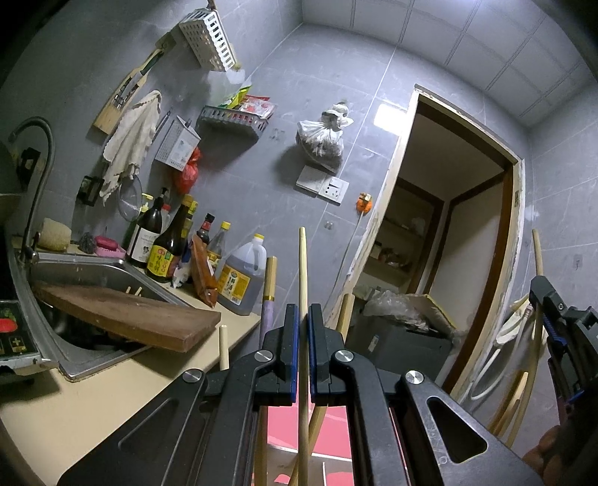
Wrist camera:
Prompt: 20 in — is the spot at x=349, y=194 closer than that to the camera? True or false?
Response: false

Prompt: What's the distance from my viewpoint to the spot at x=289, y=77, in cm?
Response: about 82.8 cm

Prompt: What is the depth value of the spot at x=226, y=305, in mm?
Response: about 667 mm

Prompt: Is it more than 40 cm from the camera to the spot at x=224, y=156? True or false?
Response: true

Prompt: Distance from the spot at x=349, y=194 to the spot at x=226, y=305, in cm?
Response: about 55.3 cm

